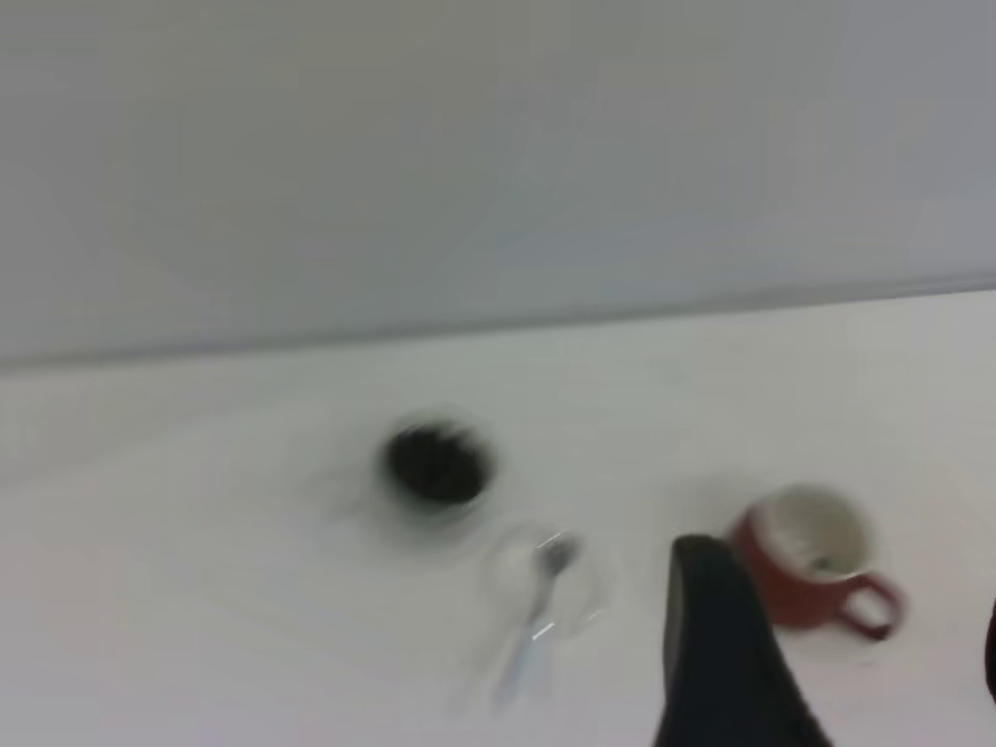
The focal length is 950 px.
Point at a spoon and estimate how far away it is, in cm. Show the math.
Location: (554, 556)
Endpoints: (505, 700), (563, 532)
Apparent span = √((563 - 505)² + (700 - 532)²) = 178 px
Real span ≈ 13.1 cm
Depth = focal length · real span / apparent span = 950 · 13.1 / 178 = 69.9 cm
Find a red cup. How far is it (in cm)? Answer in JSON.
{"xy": [800, 540], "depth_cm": 65.9}
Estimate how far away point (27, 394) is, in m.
0.728
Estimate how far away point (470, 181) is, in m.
0.708
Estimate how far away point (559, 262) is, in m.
0.803
